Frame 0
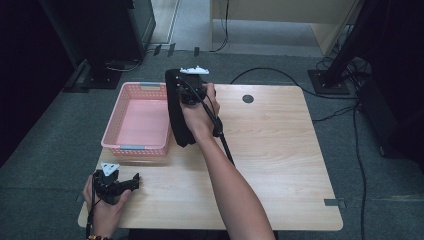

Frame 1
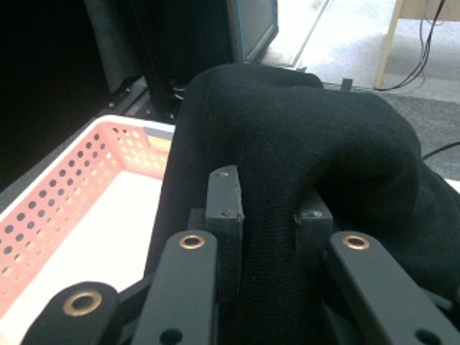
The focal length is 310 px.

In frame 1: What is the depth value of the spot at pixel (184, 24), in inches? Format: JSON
{"estimate_in": 53.1}
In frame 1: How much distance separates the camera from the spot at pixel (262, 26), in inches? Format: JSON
{"estimate_in": 65.9}
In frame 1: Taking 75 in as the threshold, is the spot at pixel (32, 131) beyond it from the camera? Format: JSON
{"estimate": false}
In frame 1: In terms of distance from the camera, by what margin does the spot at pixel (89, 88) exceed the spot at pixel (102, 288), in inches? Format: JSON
{"estimate_in": 45.1}
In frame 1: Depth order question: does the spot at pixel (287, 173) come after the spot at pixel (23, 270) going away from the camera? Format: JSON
{"estimate": false}
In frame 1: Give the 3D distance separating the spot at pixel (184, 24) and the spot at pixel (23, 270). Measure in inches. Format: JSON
{"estimate_in": 49.8}
